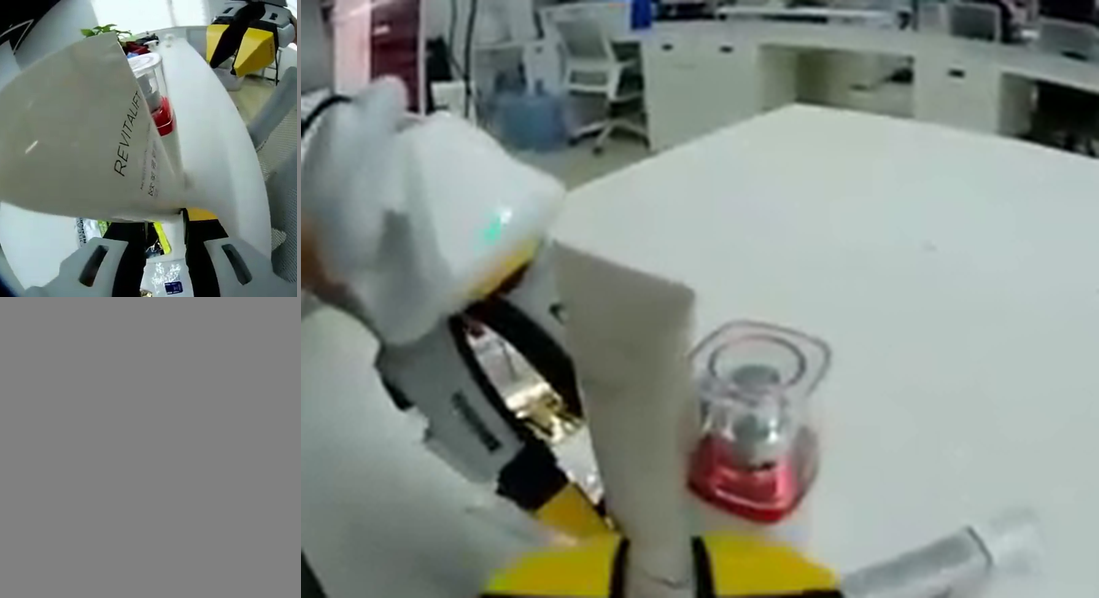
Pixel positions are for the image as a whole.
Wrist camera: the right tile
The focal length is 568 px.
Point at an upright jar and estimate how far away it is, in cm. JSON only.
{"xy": [755, 423], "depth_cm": 16.0}
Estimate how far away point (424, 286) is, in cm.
15.5
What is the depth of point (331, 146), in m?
0.13
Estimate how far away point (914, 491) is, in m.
0.29
